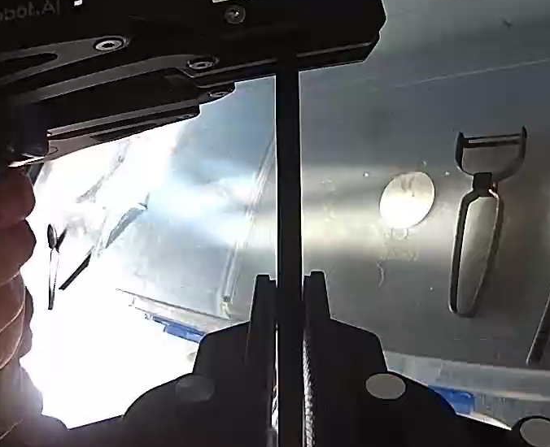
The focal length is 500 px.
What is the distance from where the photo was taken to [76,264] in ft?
2.584

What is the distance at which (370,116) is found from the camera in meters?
0.481

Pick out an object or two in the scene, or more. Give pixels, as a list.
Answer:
- black chopstick (285, 101)

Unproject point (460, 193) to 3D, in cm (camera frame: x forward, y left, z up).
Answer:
(38.5, -14.9, 2.1)

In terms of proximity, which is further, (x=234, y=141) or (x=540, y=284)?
(x=234, y=141)

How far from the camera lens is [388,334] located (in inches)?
15.52

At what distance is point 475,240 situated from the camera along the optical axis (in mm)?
365

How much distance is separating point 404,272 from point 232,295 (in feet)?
0.627

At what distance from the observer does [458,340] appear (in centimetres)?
35.1

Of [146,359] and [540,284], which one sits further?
[146,359]

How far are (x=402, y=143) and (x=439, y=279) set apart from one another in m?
0.134

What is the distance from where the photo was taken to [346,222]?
0.460m

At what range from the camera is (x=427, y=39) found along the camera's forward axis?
1.451 feet

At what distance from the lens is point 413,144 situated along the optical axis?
435 mm

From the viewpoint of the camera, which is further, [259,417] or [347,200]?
[347,200]

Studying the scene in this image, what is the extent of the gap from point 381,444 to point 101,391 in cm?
60.6

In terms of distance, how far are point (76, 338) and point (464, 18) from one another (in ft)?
2.156

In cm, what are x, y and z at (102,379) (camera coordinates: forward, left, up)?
(61.5, 22.4, -21.0)
